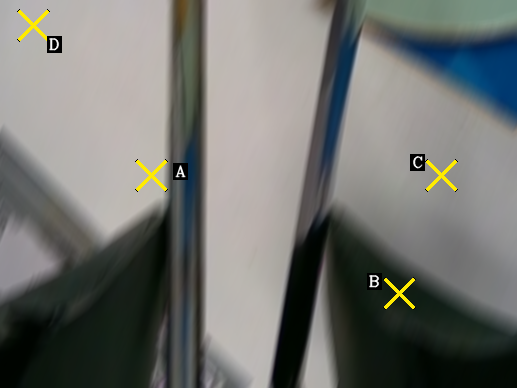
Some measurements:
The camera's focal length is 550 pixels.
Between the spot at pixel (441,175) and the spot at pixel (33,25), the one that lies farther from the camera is the spot at pixel (33,25).
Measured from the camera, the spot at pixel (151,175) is 33 cm away.
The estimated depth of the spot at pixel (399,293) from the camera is 9 cm.
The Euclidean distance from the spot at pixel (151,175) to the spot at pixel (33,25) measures 13 cm.
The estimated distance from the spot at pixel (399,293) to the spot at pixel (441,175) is 16 cm.
